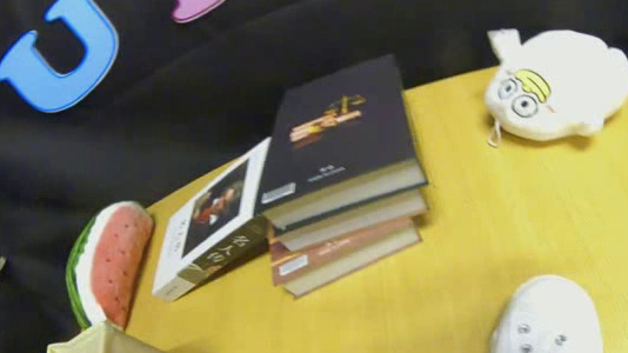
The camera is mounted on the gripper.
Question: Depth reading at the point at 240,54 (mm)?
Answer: roughly 754 mm

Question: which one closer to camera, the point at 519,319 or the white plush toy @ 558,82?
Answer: the point at 519,319

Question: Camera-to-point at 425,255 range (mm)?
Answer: roughly 387 mm

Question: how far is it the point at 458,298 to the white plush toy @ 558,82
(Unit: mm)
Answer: roughly 307 mm

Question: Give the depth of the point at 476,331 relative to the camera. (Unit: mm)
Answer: roughly 291 mm

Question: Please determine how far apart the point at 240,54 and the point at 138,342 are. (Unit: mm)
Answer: roughly 624 mm

